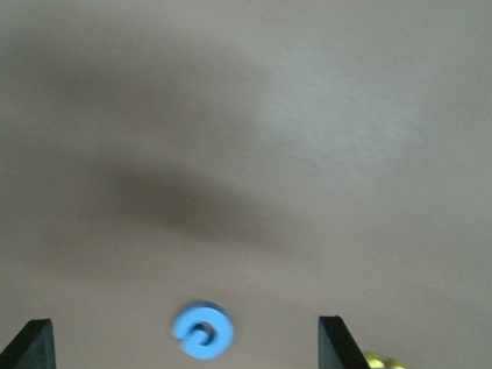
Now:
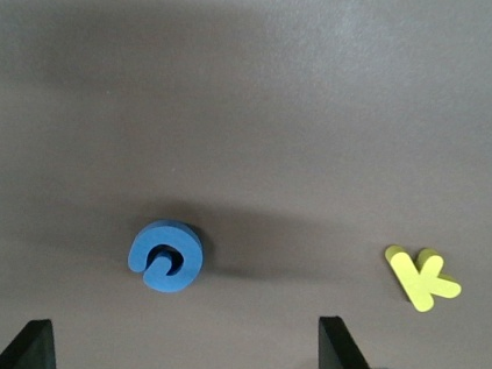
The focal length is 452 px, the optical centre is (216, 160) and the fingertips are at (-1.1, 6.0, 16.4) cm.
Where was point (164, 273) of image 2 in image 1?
[201, 343]
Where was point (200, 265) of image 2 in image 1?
[231, 340]
